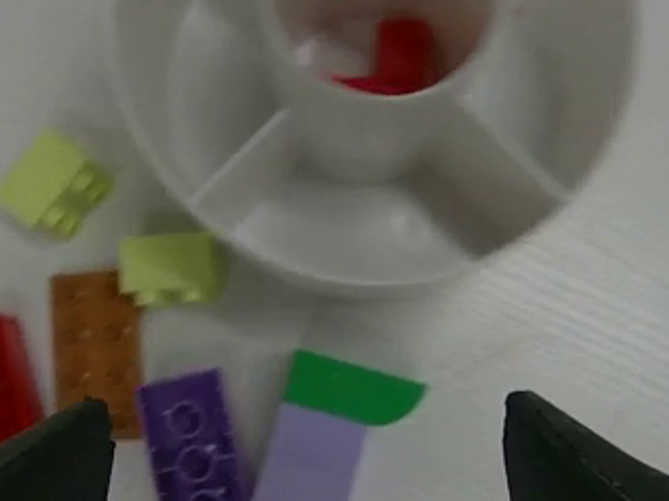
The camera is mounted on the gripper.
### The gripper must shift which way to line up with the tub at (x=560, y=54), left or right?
right

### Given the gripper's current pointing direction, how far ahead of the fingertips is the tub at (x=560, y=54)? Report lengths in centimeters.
17.1 cm

